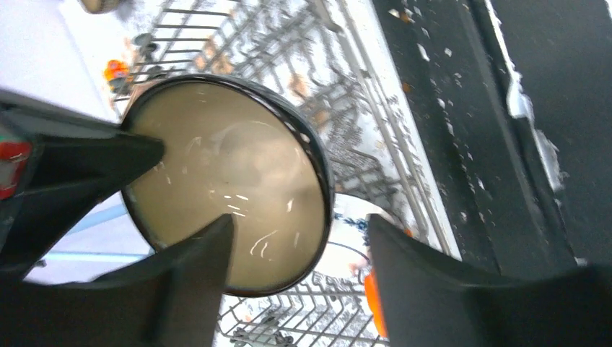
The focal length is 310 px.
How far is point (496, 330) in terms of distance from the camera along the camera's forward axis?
0.06 metres

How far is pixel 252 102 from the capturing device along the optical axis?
137mm

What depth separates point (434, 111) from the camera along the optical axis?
0.29 meters

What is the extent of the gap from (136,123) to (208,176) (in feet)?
0.15

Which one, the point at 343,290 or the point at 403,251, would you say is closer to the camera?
the point at 403,251

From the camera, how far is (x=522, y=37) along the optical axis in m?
0.23

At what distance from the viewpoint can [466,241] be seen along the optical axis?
12.45 inches

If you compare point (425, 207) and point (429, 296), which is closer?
point (429, 296)

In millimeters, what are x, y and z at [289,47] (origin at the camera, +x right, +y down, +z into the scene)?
(-21, -153, 365)

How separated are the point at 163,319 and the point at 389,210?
12.14 inches

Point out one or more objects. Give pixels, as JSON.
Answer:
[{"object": "orange bowl", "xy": [372, 296]}]

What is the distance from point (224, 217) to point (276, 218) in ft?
0.15

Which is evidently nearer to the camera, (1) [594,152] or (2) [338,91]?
(1) [594,152]

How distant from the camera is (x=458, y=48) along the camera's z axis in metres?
0.26

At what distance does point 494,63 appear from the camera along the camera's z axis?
24.8 centimetres

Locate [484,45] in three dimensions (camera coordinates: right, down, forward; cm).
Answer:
(14.3, -10.6, 24.8)

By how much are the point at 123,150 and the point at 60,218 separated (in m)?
0.04

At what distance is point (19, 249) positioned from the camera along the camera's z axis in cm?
12.5
